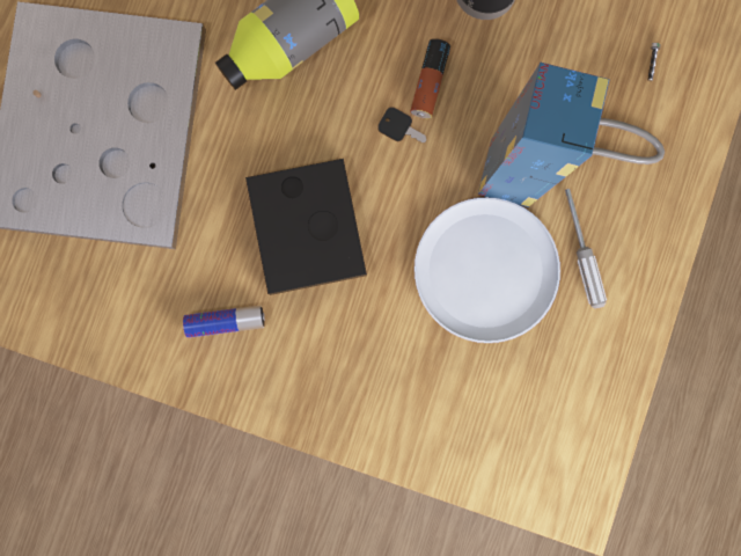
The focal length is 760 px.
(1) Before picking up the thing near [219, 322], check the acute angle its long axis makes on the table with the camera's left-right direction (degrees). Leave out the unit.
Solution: 7
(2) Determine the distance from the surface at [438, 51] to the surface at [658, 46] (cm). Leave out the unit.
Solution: 20.8
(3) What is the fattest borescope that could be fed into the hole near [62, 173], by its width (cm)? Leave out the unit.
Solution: 1.9
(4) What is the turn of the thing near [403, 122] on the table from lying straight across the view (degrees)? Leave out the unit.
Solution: 30
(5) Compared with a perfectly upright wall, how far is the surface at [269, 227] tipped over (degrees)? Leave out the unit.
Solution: 90
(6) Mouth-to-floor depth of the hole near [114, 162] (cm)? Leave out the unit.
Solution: 1.0
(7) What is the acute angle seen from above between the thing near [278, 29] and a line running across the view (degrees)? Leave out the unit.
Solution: 38
